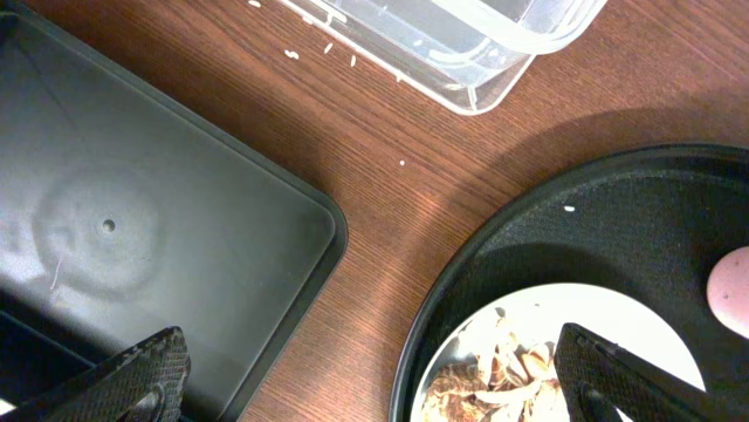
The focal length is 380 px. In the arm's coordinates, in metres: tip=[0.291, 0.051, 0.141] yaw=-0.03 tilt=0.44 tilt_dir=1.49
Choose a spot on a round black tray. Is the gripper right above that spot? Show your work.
Round black tray: at (657, 222)
Where the gripper would land: (368, 259)
Gap right in the image: about 0.190 m
Gap up in the image: about 0.027 m
Image right, in the arm's axes = (cos(yaw), sin(yaw)) = (cos(-0.03), sin(-0.03)) = (1.000, -0.030)
Image up, in the arm's axes = (-sin(yaw), cos(yaw)) = (0.030, 1.000)
Move = gap right * image right + gap up * image up = 0.190 * (1.000, -0.030) + 0.027 * (0.030, 1.000) = (0.191, 0.021) m
Target = tip + move = (0.291, 0.051) + (0.191, 0.021) = (0.482, 0.072) m
Distance to move = sqrt(0.191^2 + 0.021^2) = 0.192 m
Lined up (within 0.02 m)? 0.192 >= 0.02, so no
